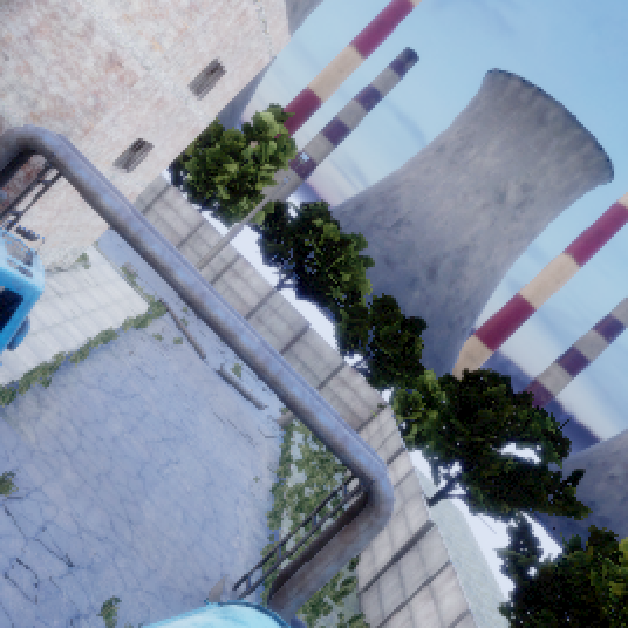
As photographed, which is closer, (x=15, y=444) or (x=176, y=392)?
(x=15, y=444)

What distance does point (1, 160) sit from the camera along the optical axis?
16.3 metres

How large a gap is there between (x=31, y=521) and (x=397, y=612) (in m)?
13.6

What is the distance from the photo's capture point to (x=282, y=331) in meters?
44.4

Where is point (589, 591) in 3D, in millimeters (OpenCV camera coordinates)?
(7340, 7416, 22747)

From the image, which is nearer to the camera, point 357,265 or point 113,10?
point 113,10

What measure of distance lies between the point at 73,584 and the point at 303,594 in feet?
17.2

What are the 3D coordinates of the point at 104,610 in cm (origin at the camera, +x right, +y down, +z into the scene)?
(-405, 550, 1451)

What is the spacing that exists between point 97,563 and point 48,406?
4864 mm

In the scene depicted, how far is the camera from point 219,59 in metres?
23.0

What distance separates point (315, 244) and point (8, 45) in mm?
31871

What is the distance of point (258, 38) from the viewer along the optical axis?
79.8ft

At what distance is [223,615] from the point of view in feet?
43.3

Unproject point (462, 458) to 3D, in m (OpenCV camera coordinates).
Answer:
(6.36, 6.17, 35.57)

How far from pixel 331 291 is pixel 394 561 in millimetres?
24632

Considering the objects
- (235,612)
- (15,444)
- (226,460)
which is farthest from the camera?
(226,460)

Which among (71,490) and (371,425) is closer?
(71,490)

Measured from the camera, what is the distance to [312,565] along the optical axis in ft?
57.4

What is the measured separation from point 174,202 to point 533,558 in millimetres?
25961

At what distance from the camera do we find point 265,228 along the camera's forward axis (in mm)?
53917

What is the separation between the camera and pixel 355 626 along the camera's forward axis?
2486 centimetres

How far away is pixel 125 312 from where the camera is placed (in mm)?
30551

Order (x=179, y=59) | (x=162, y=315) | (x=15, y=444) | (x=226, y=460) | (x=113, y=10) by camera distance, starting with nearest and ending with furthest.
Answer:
(x=15, y=444) < (x=113, y=10) < (x=179, y=59) < (x=226, y=460) < (x=162, y=315)
